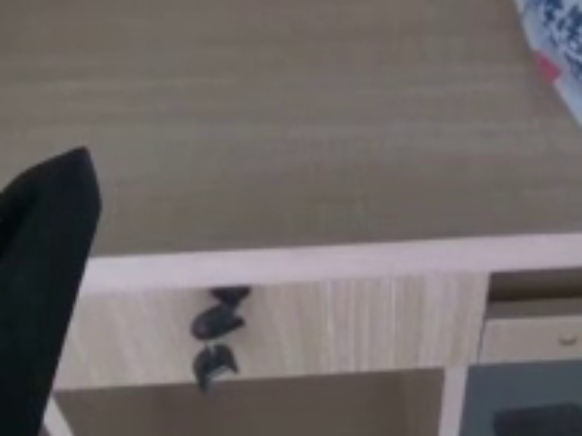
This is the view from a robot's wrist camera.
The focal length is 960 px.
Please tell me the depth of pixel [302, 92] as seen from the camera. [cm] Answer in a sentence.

Pixel [302, 92] has a depth from the camera of 55.3 cm.

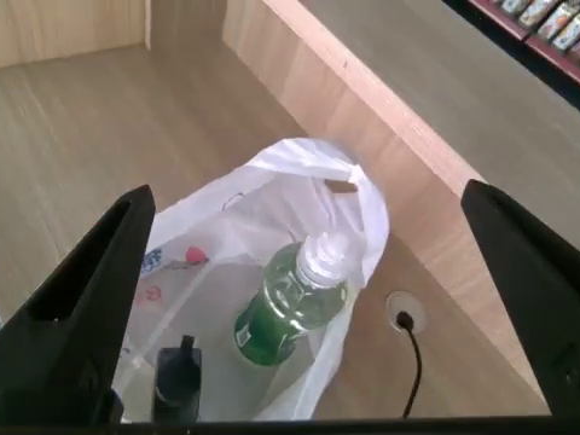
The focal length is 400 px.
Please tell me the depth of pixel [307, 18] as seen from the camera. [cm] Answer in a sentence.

Pixel [307, 18] has a depth from the camera of 42.8 cm.

